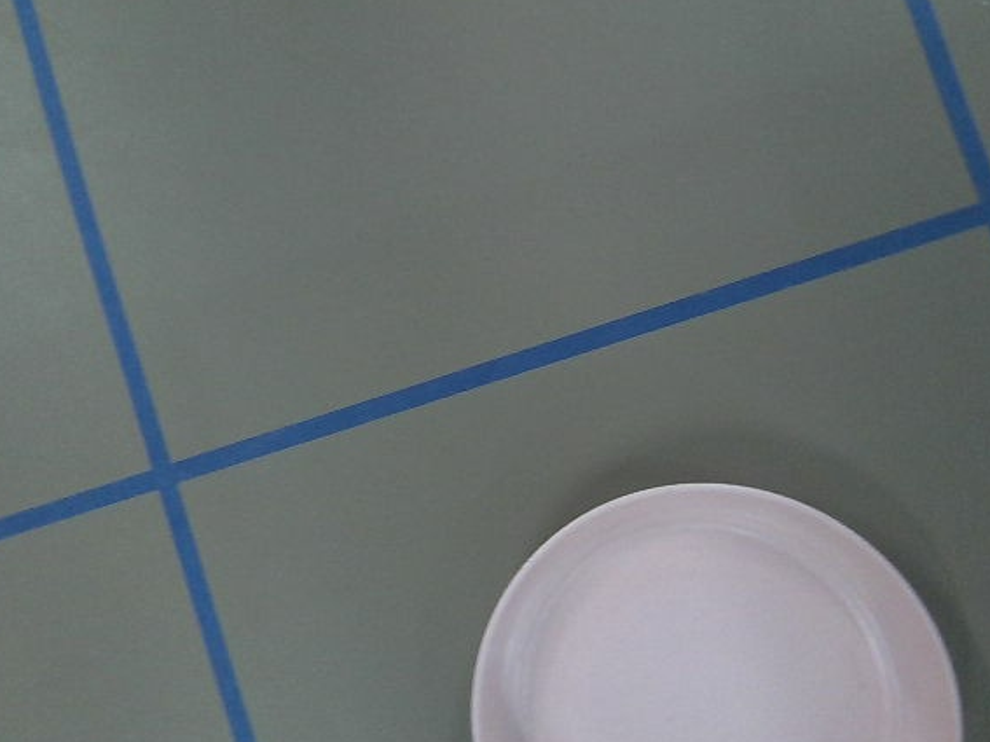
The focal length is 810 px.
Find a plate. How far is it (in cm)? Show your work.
Position in the image: (704, 652)
Endpoints: (479, 651), (945, 651)
Apparent size = 945 - 479 = 466 px
Real size: about 19.8 cm
Depth = focal length * real size / apparent size = 810 * 19.8 / 466 = 34.4 cm
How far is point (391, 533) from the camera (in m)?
0.381
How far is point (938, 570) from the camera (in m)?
0.348
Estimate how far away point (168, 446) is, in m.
0.394
